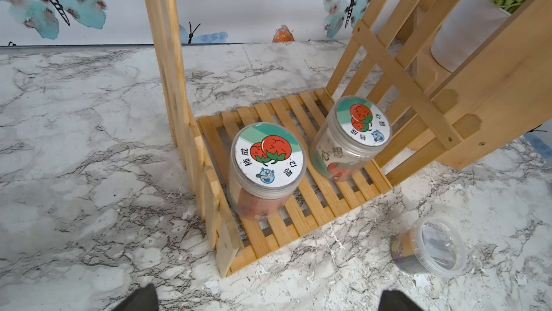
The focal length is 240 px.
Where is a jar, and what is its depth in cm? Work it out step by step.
Position in the image: (355, 132)
Endpoints: (324, 123), (373, 156)
Span in the image = √((373 − 324)² + (156 − 123)²) = 59 px
True span ≈ 7.3 cm
Depth = focal length × true span ÷ span in the image = 240 × 7.3 ÷ 59 = 29.7 cm
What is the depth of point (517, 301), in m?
0.36
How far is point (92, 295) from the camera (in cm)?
25.5
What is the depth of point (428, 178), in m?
0.44
